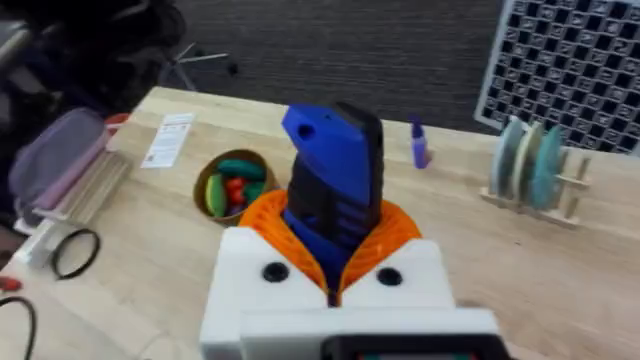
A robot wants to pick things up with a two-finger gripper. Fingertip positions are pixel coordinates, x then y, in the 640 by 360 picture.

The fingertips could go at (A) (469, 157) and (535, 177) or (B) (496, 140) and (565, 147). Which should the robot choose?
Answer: B

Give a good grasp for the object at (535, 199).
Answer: [[494, 144], [563, 162]]

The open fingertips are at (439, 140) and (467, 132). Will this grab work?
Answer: No

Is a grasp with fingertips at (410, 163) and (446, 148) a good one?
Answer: No

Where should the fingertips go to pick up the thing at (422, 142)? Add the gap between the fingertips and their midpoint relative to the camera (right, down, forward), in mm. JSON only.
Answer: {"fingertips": [[405, 140], [430, 134]], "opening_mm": 40, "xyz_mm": [150, -60, 589]}

